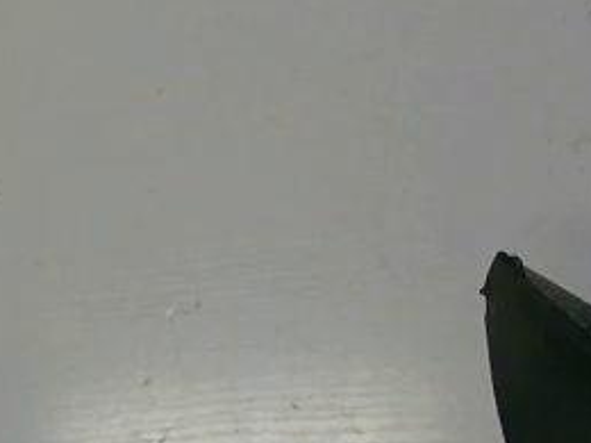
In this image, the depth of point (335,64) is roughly 43.1 centimetres.
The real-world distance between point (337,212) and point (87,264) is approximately 13.1 centimetres.
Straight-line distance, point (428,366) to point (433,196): 7.3 centimetres.
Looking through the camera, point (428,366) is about 36.6 centimetres away.
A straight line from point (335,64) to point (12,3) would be 22.2 centimetres long.
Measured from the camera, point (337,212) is 40.4 centimetres away.
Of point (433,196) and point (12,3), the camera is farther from point (12,3).
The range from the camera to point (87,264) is 44.3 centimetres.
